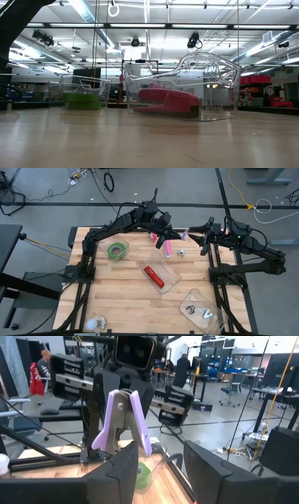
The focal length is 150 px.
**Along the direction of approach, how far does the remover at <122, 422> lie ahead of the tips? Measure in inches.**
0.3

**Move the jaws to point at the remover at <122, 422>: how far each way? Measure in inches.**
1.2 left, 0.6 up

